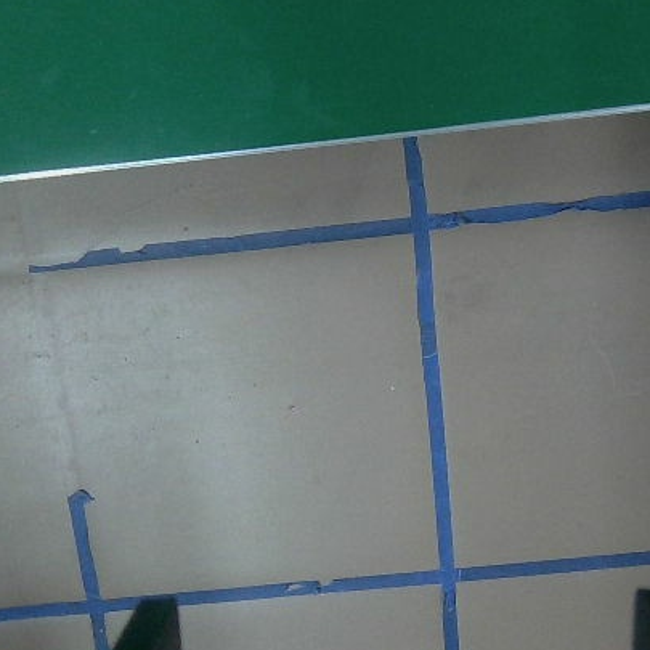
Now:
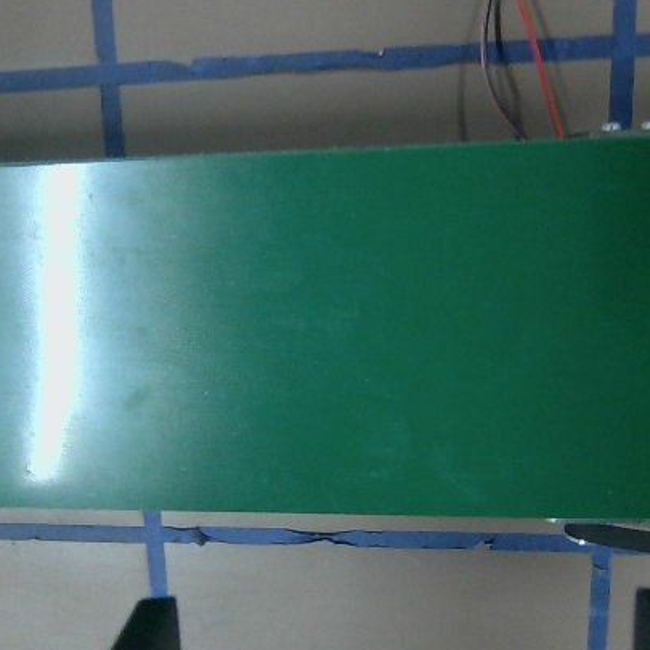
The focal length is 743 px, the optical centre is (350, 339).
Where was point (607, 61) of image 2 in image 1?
out of view
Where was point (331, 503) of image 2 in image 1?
[637, 93]
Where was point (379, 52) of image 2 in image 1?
out of view
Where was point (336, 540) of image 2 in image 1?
[581, 206]
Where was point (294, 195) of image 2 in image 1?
out of view
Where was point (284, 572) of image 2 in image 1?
[537, 243]
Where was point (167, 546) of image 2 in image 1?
[432, 233]
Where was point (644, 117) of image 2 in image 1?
out of view
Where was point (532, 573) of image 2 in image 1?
out of view
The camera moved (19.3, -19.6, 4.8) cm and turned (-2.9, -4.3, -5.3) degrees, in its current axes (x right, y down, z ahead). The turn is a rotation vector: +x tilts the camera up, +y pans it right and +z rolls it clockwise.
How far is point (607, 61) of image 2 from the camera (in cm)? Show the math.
In image 1: out of view, so can't triangulate
Depth ≈ 32.9 cm
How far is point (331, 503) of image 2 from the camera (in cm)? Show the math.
In image 1: (637, 93)
Lens distortion: small
With the camera's turn undone = (637, 93) rotated by (2.9, 4.3, 5.3) degrees = (734, 73)
Disparity in y = 73 - 503 = -430 px
Pixels from centre = 73 - 339 = -266 px
Depth = (focal length * move down - pixels from centre * move ahead) / disparity = (743 * (-19.6) - (-266) * 4.8) / (-430) = (-14562.8 - (-1276.8)) / (-430) = -13286 / (-430) = 30.9 cm
